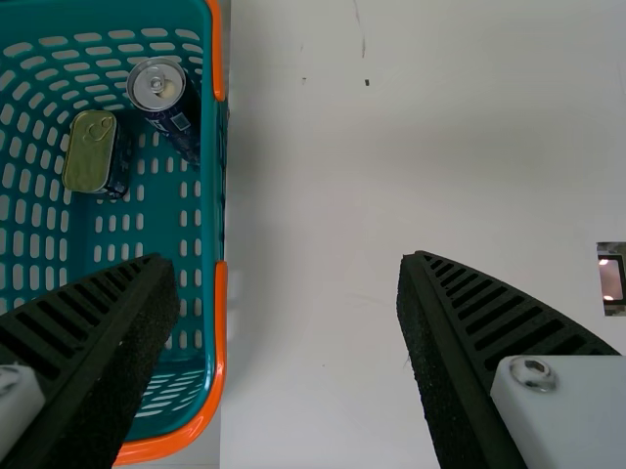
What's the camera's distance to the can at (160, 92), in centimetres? 34.1 cm.
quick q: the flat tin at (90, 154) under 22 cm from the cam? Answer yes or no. No.
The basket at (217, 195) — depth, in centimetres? 28.5 cm.
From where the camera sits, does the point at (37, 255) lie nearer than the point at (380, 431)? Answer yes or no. No.
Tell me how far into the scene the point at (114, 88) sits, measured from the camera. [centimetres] 44.3 cm.
